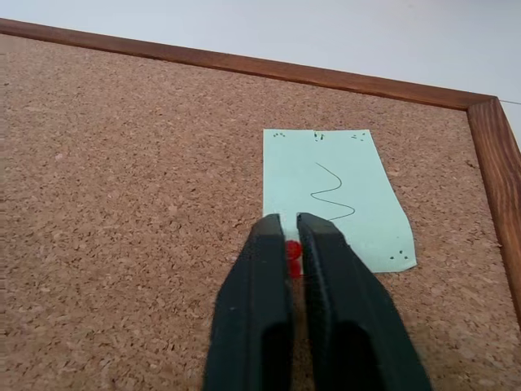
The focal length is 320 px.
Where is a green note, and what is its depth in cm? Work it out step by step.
Pixel: (335, 195)
Edges: (262, 200), (397, 200)
Size in pixels = 397 − 262 = 135 px
Real size ≈ 5.3 cm
Depth = focal length × real size ÷ size in pixels = 320 × 5.3 ÷ 135 = 12.6 cm
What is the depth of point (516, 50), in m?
0.249
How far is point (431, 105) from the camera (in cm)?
17.3
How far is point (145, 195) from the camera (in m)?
0.125
